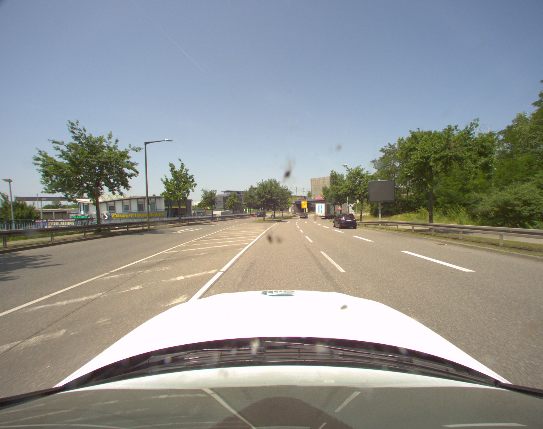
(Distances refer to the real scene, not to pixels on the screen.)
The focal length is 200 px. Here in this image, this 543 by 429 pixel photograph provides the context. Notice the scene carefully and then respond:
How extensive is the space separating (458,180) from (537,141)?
784 centimetres

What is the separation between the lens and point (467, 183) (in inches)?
815

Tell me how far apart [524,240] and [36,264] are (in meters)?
19.1

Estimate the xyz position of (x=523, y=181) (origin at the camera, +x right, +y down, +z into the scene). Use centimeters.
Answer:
(1707, -215, 1400)

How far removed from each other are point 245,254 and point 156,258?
124 inches

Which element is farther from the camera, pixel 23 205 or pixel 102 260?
pixel 23 205

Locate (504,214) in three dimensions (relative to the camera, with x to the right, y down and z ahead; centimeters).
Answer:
(1551, 7, 1375)

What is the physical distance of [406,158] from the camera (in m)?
13.8

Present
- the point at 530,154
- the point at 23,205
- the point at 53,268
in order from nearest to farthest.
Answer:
the point at 53,268
the point at 530,154
the point at 23,205

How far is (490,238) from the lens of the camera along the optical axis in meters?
10.2

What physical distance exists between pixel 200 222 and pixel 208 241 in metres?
22.8

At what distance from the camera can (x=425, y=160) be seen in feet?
40.0

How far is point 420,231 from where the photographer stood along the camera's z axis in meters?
14.0

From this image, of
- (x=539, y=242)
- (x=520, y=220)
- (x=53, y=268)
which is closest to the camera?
(x=53, y=268)

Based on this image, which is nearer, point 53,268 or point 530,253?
point 53,268

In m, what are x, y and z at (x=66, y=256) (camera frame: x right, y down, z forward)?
(-7.87, 1.62, 7.65)

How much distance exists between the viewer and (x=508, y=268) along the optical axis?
5562 mm

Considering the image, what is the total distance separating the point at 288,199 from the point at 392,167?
30.6m

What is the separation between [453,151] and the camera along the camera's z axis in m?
11.7

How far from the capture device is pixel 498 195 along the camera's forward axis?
13.7 metres

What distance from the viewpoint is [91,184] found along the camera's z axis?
14794 mm

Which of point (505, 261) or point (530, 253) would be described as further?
point (530, 253)

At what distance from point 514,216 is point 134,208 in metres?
49.7
